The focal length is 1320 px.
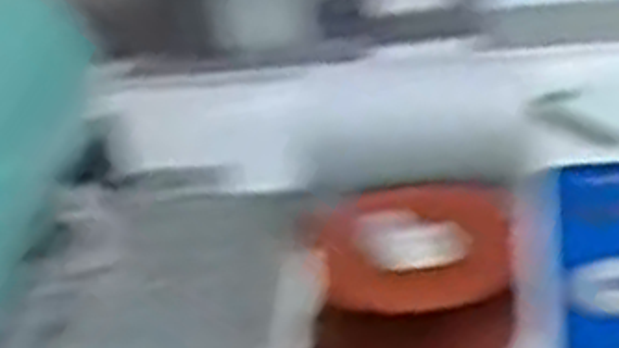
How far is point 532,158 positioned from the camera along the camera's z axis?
2.314 ft

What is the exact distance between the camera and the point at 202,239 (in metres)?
0.69

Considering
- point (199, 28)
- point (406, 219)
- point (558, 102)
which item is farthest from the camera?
point (199, 28)

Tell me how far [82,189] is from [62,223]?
30 mm

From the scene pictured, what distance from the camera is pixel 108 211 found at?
0.70 metres

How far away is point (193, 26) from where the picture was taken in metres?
0.90

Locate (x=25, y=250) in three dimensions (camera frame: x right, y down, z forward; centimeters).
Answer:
(-13.2, 3.6, 63.9)

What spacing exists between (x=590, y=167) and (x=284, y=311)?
19.0cm

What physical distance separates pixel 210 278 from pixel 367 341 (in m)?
0.09

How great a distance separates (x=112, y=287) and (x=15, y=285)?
0.06m

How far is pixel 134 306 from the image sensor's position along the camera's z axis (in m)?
0.66

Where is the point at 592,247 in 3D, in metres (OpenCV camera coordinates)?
(0.141, 0.037, 0.652)

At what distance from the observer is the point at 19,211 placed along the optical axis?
0.63 meters

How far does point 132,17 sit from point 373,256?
34.8cm

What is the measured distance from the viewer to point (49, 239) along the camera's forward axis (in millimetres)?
660

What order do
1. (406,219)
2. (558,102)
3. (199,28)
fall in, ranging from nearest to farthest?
(406,219)
(558,102)
(199,28)

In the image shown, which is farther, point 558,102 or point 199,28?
point 199,28

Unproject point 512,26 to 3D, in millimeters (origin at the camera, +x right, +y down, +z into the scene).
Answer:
(136, -99, 879)

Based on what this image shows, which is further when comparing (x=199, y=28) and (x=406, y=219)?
(x=199, y=28)

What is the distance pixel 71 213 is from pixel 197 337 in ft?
0.32

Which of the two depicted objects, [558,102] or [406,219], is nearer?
[406,219]

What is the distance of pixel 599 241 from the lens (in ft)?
2.14

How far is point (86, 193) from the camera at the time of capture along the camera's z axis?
2.288 ft
